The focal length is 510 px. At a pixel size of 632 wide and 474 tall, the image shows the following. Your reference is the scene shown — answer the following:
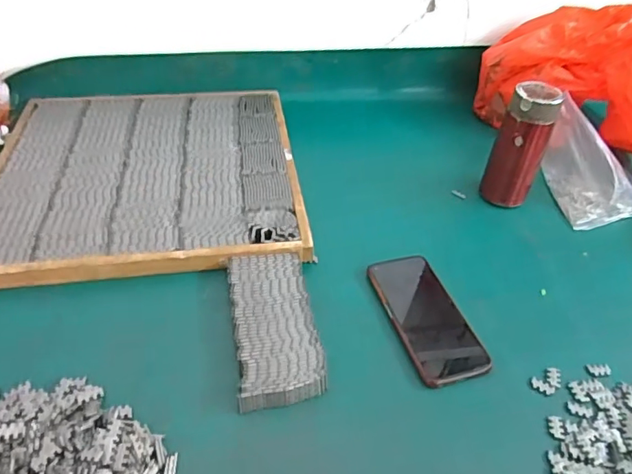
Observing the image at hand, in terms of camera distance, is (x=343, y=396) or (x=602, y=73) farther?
(x=602, y=73)

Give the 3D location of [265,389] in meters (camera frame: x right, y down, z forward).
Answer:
(-0.045, 0.137, 0.455)

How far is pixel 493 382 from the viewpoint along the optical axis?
0.50 metres

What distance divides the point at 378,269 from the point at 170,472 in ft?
0.98

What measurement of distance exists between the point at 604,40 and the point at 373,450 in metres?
0.68

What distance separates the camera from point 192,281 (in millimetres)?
574

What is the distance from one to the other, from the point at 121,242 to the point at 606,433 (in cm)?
52.7

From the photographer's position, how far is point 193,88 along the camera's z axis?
843 millimetres

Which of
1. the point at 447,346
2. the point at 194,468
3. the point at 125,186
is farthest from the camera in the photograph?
the point at 125,186

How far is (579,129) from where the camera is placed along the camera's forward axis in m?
0.70

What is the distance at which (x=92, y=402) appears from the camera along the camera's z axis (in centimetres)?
45.2

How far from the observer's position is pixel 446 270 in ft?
1.98

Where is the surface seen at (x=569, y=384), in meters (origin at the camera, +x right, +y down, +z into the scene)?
(0.251, 0.146, 0.501)

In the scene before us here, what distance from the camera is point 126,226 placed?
0.60 m

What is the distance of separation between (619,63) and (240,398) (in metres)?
0.70

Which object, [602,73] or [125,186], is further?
[602,73]

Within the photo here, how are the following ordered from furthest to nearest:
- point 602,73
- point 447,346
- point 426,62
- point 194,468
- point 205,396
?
1. point 426,62
2. point 602,73
3. point 447,346
4. point 205,396
5. point 194,468

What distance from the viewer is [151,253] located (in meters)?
0.57

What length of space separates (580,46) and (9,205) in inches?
32.40

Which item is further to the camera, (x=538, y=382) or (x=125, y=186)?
(x=125, y=186)

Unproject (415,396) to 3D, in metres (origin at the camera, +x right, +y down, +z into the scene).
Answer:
(0.094, 0.151, 0.482)

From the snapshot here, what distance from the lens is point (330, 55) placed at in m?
0.86

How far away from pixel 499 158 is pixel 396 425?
0.39m
